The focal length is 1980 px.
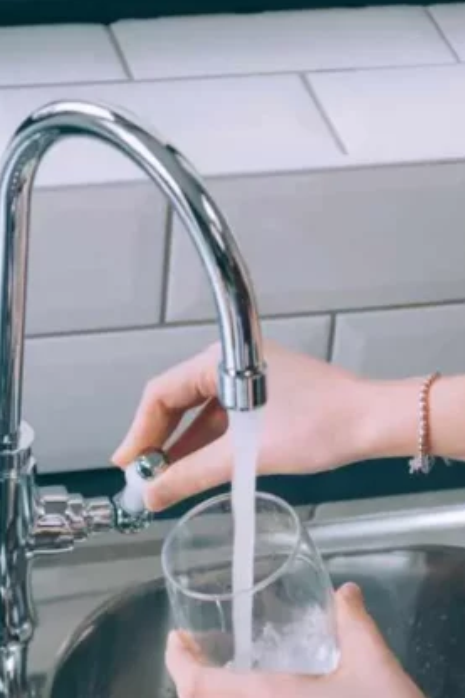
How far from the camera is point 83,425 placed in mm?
1316

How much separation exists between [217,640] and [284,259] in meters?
0.35

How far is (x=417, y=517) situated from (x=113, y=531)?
0.76 feet

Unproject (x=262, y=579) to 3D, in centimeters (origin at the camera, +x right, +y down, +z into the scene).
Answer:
(2, 12, 103)

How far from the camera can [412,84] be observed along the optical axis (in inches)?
53.5

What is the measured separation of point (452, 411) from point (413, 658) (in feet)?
0.74

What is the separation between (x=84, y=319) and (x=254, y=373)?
42 centimetres

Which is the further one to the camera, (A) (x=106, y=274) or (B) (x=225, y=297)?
(A) (x=106, y=274)

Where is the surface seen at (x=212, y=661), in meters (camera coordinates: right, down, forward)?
(-0.01, 0.16, 1.01)

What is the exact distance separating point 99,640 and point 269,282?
0.26m

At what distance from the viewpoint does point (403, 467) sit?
54.4 inches

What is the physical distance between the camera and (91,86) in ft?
4.38

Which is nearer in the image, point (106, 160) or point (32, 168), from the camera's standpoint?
point (32, 168)

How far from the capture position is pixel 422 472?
1.29 m

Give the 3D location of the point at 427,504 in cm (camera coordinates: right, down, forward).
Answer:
(13, 11, 134)

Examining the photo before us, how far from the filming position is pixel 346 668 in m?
0.99

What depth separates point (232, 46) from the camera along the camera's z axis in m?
1.40

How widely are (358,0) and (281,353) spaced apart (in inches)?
14.0

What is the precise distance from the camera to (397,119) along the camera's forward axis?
4.32 ft

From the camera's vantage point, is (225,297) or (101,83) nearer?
(225,297)

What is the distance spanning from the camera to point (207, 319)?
1.30 m
